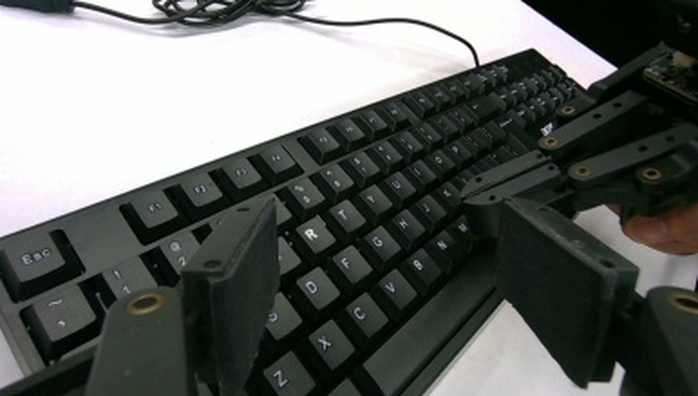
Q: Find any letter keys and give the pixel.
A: (x=353, y=261)
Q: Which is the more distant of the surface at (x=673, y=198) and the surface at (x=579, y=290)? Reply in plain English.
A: The surface at (x=673, y=198), I'd say.
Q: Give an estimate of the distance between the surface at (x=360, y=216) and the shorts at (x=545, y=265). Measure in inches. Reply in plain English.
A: I can't tell, because I don't see any shorts.
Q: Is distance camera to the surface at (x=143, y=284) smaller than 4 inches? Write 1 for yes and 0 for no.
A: 0
